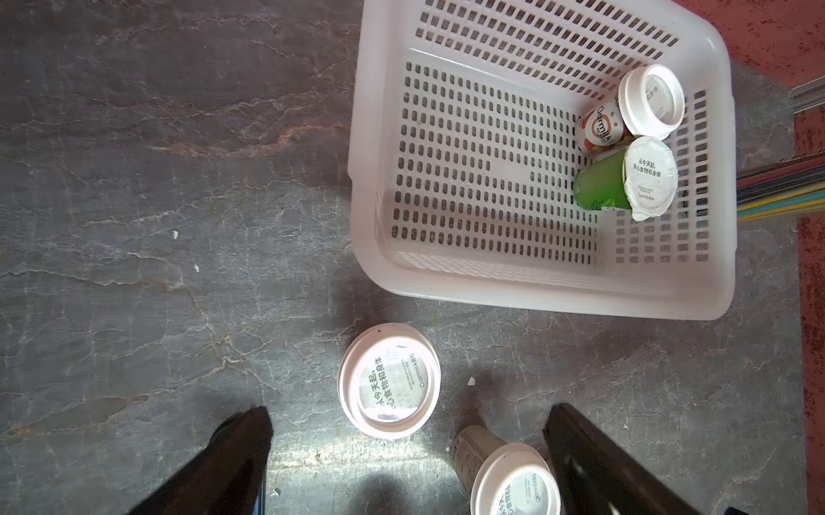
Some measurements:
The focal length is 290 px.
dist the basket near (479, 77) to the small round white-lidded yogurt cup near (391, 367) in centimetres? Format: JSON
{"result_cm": 29}
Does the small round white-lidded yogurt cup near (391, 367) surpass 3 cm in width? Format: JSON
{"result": true}
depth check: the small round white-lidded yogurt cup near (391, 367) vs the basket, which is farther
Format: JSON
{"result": "basket"}
